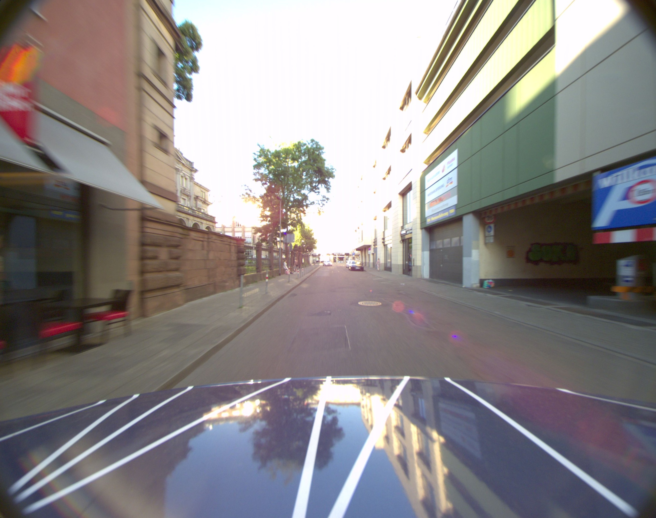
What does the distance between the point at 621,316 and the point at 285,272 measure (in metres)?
20.7

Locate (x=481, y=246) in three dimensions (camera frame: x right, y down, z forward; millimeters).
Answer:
(8030, -773, 12155)

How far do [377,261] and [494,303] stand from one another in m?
22.9

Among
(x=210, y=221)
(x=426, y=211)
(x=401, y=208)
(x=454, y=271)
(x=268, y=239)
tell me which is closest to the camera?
(x=454, y=271)

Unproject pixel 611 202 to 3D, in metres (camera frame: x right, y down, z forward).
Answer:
(7.32, -1.53, 5.97)

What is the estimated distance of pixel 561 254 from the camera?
12095mm

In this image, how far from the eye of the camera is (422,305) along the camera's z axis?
854 centimetres

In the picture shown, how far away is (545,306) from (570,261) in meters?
6.85

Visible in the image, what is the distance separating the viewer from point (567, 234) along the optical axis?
12096mm

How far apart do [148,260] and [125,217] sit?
1106 millimetres

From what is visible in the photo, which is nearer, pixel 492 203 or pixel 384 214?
pixel 492 203

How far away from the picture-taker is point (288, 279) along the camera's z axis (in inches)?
728

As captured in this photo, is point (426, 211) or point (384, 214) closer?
point (426, 211)

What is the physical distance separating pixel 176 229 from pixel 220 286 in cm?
361

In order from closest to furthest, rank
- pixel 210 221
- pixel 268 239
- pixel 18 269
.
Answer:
pixel 18 269 → pixel 268 239 → pixel 210 221

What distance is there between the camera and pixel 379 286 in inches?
560

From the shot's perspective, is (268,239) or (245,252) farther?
(268,239)

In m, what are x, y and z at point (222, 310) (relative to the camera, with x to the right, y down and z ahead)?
(-3.31, 1.52, 7.16)

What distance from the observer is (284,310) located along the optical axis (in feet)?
26.3

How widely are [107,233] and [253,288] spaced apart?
7812 mm

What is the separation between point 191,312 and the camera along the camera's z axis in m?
6.83

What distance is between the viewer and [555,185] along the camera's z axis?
24.1 feet

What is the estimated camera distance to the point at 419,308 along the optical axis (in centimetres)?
810
